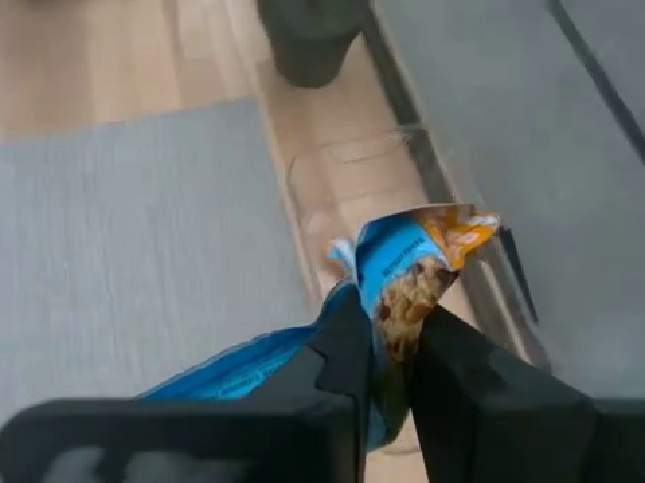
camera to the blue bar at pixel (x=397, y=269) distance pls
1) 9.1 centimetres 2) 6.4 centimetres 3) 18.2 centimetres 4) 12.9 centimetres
1
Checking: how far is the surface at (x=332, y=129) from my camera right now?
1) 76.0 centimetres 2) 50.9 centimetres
2
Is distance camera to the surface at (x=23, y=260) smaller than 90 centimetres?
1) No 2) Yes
2
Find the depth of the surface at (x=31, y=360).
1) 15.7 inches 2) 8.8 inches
1
